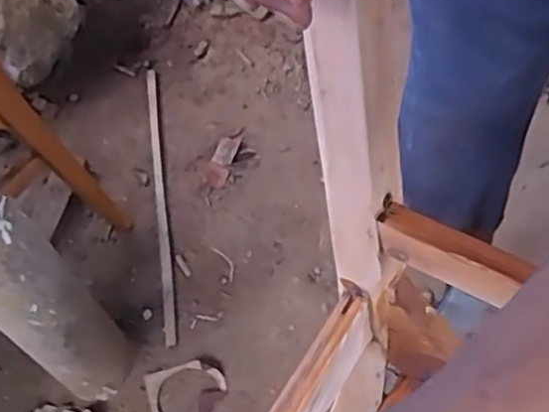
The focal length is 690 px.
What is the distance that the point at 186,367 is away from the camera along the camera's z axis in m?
1.088

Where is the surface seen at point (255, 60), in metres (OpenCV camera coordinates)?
(-0.036, -0.298, 1.490)

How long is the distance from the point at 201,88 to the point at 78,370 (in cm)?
69.4

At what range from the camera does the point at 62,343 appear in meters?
0.911

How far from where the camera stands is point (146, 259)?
1.235 m

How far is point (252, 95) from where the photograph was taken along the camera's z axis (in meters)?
1.436

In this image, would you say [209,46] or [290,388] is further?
[209,46]

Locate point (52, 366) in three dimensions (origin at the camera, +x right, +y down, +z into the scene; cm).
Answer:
(-30.7, 22.5, 95.7)

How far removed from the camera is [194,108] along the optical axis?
1444 millimetres

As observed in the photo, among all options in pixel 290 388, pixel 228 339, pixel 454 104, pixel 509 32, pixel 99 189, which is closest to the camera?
pixel 290 388

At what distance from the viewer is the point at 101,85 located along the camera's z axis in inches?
60.01

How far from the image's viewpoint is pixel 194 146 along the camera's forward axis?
4.546 feet

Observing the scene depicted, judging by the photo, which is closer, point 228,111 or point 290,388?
point 290,388

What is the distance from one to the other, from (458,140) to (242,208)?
0.643 metres

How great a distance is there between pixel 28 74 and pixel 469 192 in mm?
1050

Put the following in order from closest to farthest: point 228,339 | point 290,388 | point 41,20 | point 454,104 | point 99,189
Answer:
1. point 290,388
2. point 454,104
3. point 228,339
4. point 99,189
5. point 41,20

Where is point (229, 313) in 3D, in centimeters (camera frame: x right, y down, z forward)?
(-7.4, 18.1, 114.4)

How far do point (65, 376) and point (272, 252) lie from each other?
0.399 meters

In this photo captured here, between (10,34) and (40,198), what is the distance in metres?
0.314

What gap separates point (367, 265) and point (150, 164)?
3.184 ft

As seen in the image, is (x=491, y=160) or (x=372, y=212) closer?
(x=372, y=212)

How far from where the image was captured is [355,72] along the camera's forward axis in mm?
355

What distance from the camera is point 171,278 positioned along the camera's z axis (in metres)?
1.191
